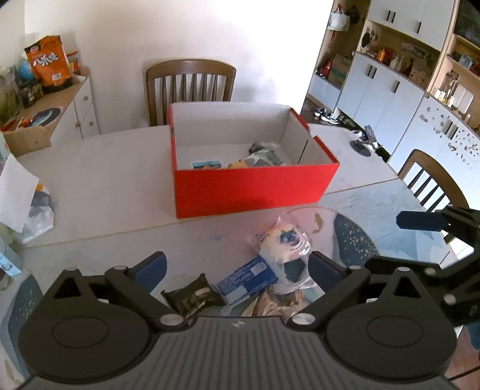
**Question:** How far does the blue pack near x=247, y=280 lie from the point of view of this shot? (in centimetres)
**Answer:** 28.3 centimetres.

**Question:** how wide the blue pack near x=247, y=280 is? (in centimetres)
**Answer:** 4.2 centimetres.

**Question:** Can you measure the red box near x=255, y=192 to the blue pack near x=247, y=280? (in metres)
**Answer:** 0.142 metres.

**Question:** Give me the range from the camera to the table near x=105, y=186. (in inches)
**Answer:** 15.2 inches.

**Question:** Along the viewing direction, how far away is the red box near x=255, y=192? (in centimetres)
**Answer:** 36.0 centimetres.

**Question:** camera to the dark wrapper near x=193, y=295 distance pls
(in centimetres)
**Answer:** 25.5 centimetres.

